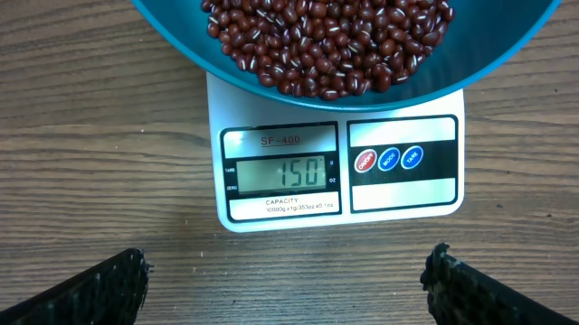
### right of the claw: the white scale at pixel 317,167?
yes

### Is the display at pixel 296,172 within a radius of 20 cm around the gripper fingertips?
yes

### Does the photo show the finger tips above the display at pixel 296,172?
no

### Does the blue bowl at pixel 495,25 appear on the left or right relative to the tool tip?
right

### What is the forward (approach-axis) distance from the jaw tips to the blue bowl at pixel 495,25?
5.5 cm

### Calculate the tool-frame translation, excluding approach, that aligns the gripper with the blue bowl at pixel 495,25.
8.0 cm right, 7.0 cm up

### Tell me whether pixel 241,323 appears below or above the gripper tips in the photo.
below

